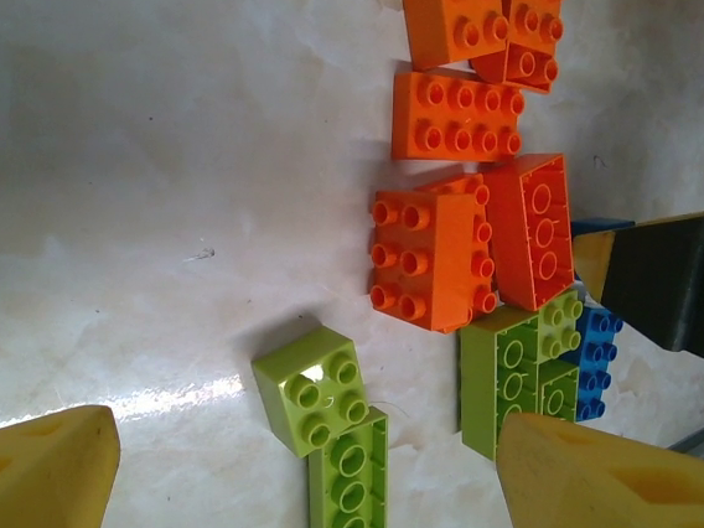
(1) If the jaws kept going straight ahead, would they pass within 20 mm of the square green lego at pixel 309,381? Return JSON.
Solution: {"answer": false}
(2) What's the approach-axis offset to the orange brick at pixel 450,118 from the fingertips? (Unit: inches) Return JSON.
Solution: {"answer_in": 4.9}
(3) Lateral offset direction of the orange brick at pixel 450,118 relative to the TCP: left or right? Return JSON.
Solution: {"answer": "right"}
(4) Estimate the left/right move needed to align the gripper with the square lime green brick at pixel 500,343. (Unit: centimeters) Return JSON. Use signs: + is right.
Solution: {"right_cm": 8.5}
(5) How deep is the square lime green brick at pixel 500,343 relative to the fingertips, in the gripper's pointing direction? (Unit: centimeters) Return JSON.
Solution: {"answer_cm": 10.9}
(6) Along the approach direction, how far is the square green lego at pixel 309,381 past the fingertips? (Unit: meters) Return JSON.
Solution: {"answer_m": 0.055}
